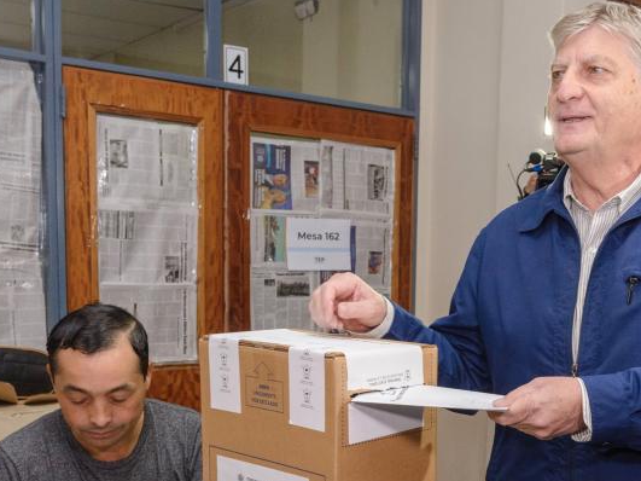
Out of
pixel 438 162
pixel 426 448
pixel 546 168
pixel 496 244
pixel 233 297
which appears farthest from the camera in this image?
pixel 438 162

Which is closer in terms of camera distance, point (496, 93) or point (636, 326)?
point (636, 326)

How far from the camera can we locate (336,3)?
354 centimetres

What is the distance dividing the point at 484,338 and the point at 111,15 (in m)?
2.10

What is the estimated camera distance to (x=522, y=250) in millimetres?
1319

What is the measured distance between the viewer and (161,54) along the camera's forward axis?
2927 mm

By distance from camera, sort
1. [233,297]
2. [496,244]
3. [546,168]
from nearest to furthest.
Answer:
[496,244] < [546,168] < [233,297]

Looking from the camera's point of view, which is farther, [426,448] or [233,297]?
[233,297]

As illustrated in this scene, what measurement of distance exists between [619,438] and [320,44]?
108 inches

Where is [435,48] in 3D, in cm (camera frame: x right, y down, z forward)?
(53, -89, 359)

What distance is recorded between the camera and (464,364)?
55.0 inches

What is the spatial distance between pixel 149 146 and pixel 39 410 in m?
1.25

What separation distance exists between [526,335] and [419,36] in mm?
2551

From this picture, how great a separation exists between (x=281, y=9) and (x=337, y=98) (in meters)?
0.46

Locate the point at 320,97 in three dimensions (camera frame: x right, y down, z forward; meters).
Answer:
(0.00, -0.61, 3.27)

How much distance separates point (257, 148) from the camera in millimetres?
3091

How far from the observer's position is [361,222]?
3.40 m

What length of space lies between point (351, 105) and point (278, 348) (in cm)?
247

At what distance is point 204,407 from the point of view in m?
1.12

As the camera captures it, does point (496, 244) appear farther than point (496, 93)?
No

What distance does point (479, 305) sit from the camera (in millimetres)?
1375

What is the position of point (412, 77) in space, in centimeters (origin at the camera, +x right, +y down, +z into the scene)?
(42, -75, 357)

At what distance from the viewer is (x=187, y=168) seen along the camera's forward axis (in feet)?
9.49
